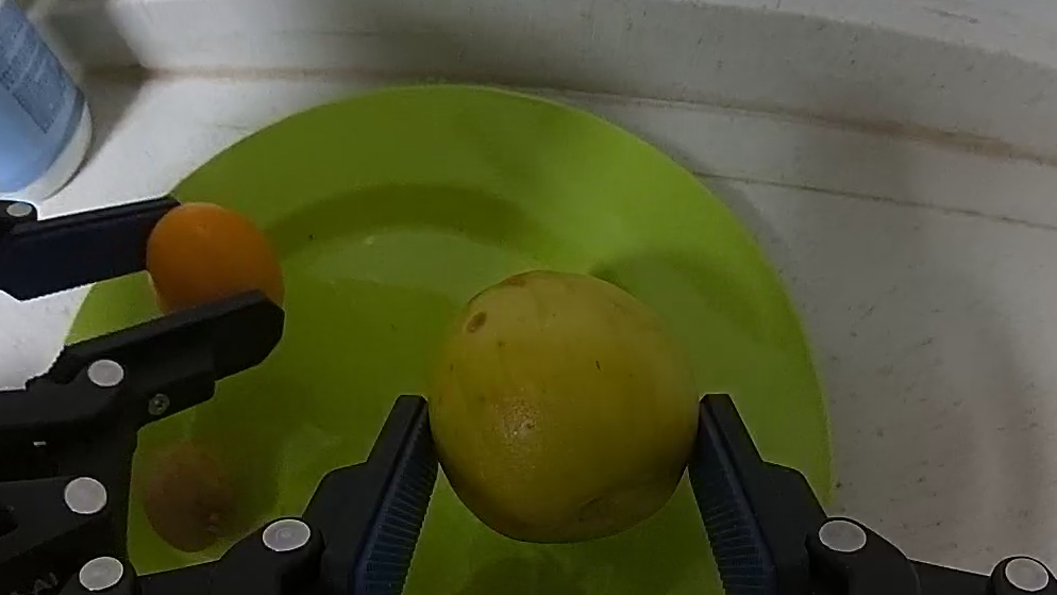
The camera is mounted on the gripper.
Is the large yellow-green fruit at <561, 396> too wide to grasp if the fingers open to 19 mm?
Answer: yes
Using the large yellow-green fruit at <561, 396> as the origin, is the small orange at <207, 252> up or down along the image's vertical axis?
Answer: up
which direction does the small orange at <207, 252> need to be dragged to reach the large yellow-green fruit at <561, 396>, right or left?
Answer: right
